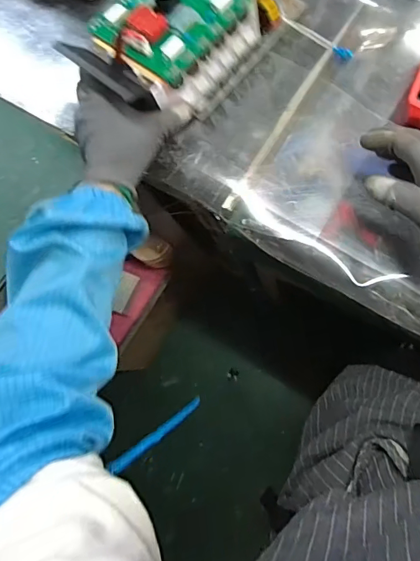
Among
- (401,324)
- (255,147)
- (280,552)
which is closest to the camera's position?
(280,552)

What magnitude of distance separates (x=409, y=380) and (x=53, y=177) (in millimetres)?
505

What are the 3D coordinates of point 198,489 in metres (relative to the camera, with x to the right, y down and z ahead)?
(-0.011, 0.473, 1.173)

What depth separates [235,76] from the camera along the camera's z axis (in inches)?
19.65

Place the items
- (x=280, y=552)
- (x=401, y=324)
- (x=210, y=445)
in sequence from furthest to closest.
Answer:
(x=210, y=445)
(x=401, y=324)
(x=280, y=552)

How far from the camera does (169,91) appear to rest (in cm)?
44.1

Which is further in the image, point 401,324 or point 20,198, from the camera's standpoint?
point 20,198

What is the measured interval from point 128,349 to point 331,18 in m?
0.865

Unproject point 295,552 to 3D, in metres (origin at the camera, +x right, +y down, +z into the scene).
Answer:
(0.063, 0.179, 0.336)

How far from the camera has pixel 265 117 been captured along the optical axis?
493 millimetres

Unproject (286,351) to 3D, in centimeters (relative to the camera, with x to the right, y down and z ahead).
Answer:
(20.0, 16.7, 111.9)

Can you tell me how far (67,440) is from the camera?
0.360 meters

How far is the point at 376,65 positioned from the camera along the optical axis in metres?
0.471

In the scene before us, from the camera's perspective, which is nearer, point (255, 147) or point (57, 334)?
point (57, 334)

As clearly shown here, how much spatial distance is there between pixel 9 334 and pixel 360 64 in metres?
0.468

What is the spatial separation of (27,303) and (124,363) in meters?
0.738

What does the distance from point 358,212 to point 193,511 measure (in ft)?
3.094

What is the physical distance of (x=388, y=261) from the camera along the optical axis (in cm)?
43.3

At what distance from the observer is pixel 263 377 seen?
114.9cm

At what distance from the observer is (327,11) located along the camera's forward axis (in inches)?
19.75

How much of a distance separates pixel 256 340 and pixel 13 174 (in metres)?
0.763

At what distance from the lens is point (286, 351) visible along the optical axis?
111.9 centimetres
